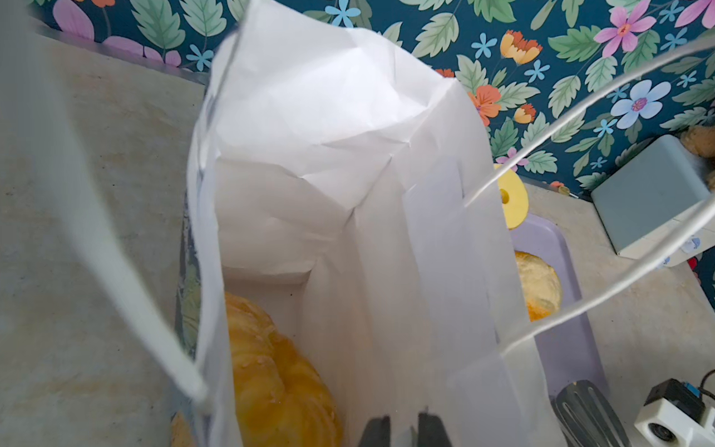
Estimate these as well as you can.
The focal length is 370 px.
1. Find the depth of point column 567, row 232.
It's 60.8 cm away.
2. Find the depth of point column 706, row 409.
It's 26.1 cm away.
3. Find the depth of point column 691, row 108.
It's 53.7 cm away.
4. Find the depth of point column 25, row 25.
It's 43.9 cm away.
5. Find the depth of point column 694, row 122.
It's 55.9 cm away.
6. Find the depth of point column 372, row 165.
It's 21.2 cm away.
